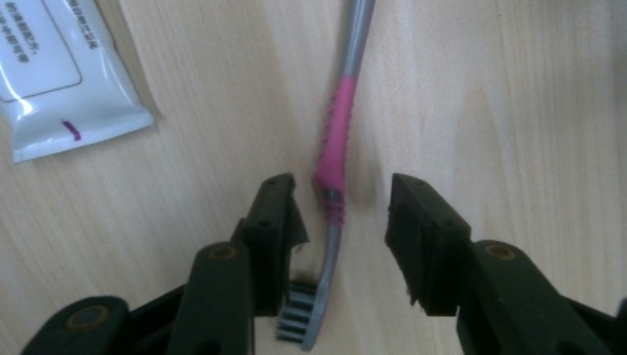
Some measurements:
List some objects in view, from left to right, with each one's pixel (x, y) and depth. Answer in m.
1. white plastic packet: [64, 83], 0.097 m
2. pink and gray toothbrush: [300, 320], 0.130 m

